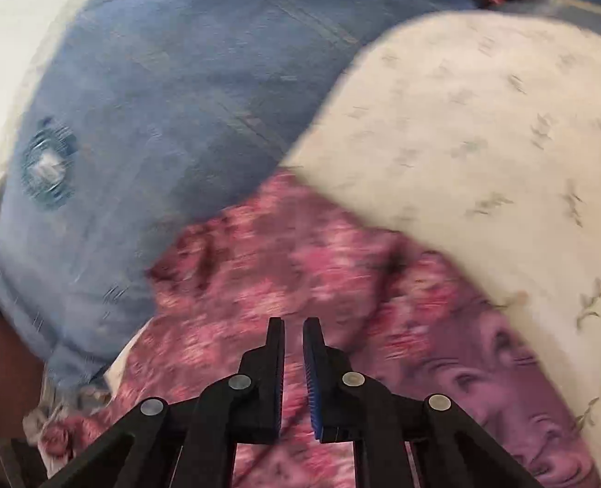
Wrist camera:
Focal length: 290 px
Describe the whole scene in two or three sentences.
A dark two-fingered gripper reaches in from the bottom of the view toward a crumpled reddish-pink and purple floral cloth. Behind it on the left is blue denim-like fabric with a round emblem, and on the right is a cream fabric with a sprig pattern. The picture is slightly blurry.

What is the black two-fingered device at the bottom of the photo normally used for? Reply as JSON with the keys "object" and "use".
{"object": "gripper", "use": "grasping and moving objects"}

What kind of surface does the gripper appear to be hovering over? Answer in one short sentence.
It is over a soft surface covered with fabrics, probably a bed or a sofa.

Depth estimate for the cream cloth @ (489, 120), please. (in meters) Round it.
About 0.15 meters.

